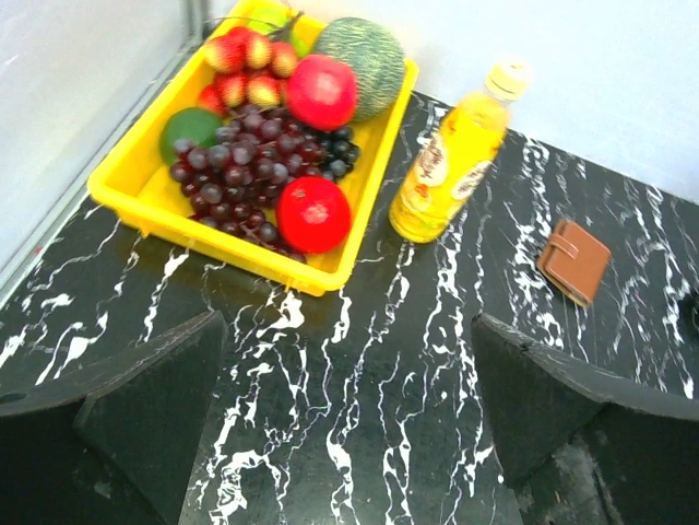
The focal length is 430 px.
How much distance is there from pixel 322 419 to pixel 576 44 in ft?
1.789

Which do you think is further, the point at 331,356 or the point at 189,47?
the point at 189,47

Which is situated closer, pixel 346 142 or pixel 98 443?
pixel 98 443

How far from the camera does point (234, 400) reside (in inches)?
14.75

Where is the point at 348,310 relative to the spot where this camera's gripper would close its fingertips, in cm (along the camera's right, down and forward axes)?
(0.0, 2.6, 29.6)

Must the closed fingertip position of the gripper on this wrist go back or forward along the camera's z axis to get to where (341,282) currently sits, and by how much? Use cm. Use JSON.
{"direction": "forward", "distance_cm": 24.0}

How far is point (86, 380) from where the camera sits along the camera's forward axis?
0.082 meters

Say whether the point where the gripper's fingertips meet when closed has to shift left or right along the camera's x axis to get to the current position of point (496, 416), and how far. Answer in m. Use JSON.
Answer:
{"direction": "right", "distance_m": 0.044}

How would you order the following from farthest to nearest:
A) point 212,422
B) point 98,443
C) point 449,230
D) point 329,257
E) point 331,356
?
point 449,230, point 329,257, point 331,356, point 212,422, point 98,443

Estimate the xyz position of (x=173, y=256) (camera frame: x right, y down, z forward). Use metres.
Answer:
(-0.178, -0.010, 0.425)

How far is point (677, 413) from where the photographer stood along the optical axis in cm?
6.5

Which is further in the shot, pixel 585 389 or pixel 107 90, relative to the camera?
pixel 107 90

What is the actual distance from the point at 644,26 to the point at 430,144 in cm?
33.1

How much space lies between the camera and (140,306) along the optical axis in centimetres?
39.4

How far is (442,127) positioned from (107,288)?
347 millimetres

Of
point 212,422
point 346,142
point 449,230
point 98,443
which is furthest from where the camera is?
point 449,230

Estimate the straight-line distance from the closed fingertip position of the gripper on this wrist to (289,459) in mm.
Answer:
264

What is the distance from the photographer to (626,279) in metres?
0.568

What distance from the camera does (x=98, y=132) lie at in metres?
0.471

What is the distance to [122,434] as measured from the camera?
0.084 metres

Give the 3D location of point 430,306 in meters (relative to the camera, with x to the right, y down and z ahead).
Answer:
(0.088, 0.044, 0.471)

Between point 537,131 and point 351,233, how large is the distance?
0.417 metres

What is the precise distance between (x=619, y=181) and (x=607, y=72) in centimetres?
18.8

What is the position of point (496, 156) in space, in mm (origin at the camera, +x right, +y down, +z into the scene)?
(213, -160, 622)

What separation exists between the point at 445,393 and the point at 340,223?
19.9 cm

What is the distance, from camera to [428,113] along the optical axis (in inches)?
24.86

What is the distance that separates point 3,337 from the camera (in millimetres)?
353
